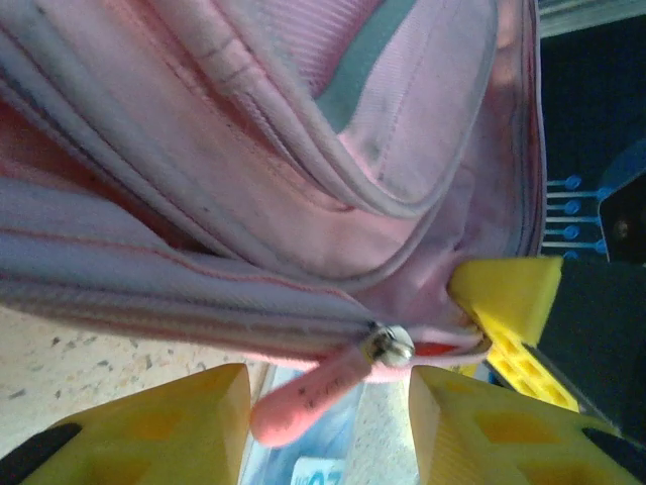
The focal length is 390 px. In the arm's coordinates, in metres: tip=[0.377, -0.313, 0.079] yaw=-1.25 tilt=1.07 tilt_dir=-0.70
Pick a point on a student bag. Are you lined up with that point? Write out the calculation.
Student bag: pixel (303, 152)
Spot straight below the gripper: (326, 386)
Gap right in the picture: about -0.008 m
Gap up in the picture: about 0.053 m
Picture right, in the arm's axes = (cos(yaw), sin(yaw)) = (cos(-1.25), sin(-1.25)) = (0.315, -0.949)
Picture up, in the arm's axes = (-sin(yaw), cos(yaw)) = (0.949, 0.315)
Move = gap right * picture right + gap up * picture up = -0.008 * (0.315, -0.949) + 0.053 * (0.949, 0.315) = (0.048, 0.024) m
Goal = tip + move = (0.377, -0.313) + (0.048, 0.024) = (0.425, -0.289) m
Length of the move = sqrt(0.048^2 + 0.024^2) = 0.054 m
Lined up (within 0.02 m)? 0.054 >= 0.02, so no
